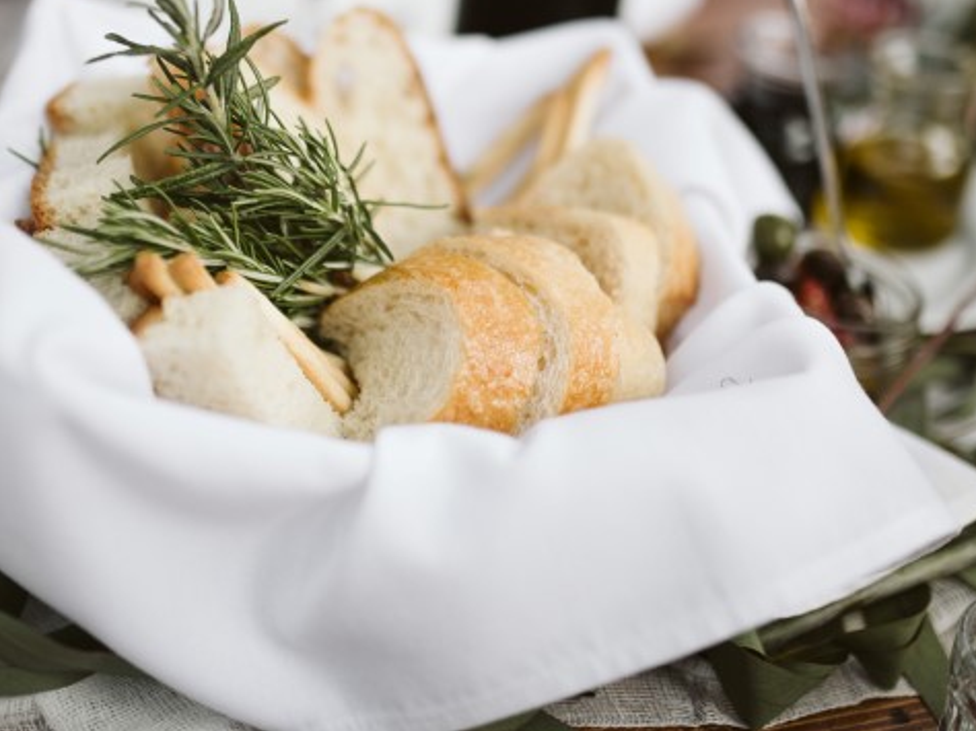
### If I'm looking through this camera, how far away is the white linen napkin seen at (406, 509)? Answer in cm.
58.7 centimetres

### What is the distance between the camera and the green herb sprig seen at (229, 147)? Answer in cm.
64.7 centimetres

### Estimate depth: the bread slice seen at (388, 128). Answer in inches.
30.0 inches

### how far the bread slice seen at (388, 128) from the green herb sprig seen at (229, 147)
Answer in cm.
12.7 centimetres

